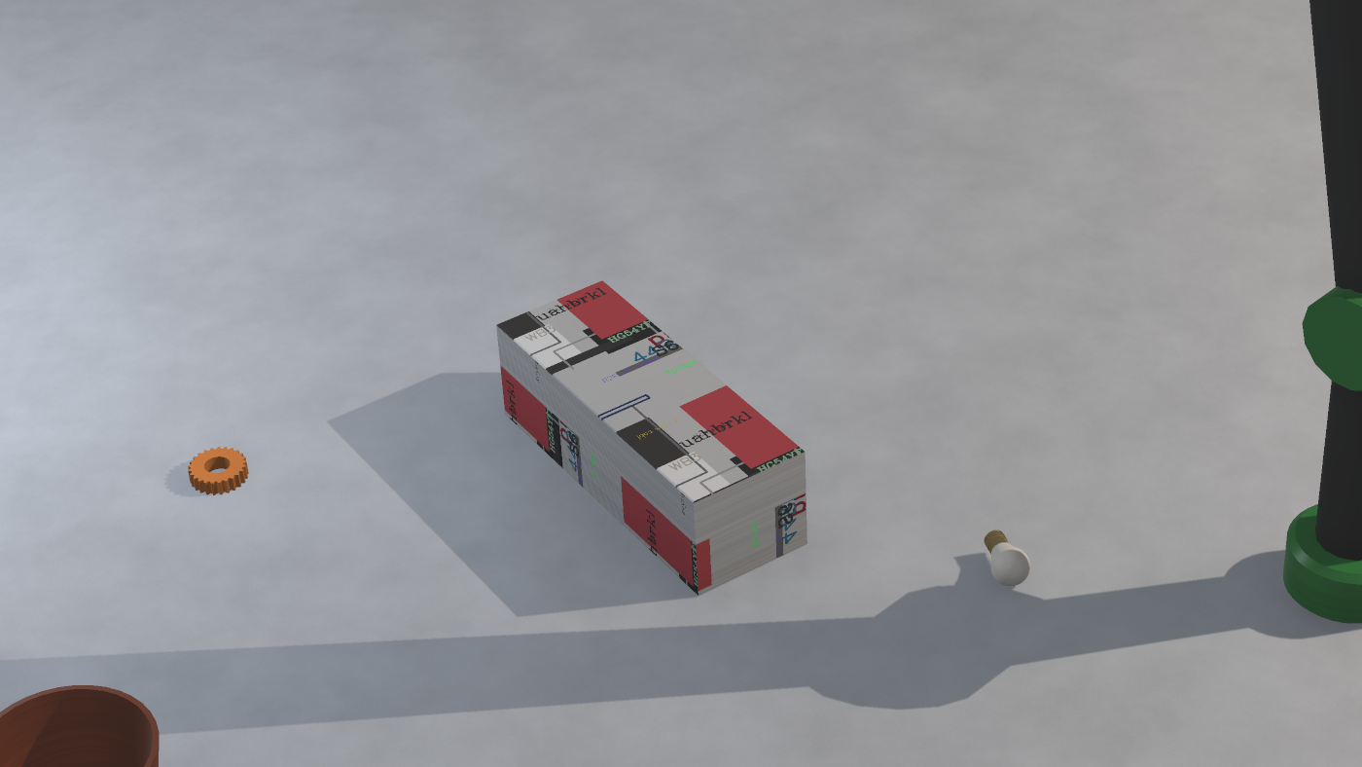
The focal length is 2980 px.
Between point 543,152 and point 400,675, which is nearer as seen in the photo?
point 400,675

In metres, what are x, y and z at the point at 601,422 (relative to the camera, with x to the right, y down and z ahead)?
(-0.044, 0.022, 1.646)

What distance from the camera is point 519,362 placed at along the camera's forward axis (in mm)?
1712

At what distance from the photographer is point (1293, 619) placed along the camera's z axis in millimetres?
1588

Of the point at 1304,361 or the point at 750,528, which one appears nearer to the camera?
the point at 750,528

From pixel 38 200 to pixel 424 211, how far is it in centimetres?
26.0

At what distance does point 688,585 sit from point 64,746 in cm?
35.2

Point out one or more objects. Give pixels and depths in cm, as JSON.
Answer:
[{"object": "bulb", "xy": [1006, 560], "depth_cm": 160.7}, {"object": "box", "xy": [654, 436], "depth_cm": 163.0}]

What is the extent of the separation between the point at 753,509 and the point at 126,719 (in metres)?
0.36

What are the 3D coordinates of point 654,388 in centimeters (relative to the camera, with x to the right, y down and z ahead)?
(-1.5, 0.3, 166.5)

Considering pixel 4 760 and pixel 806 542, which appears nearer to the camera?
pixel 4 760

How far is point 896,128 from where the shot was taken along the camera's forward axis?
78.51 inches

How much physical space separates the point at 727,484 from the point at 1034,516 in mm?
188

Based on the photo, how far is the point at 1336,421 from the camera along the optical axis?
1530 millimetres

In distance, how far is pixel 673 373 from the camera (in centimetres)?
167.5

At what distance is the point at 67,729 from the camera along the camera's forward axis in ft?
4.84

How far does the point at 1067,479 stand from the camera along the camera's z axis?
5.546ft

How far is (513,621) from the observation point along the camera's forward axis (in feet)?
5.30
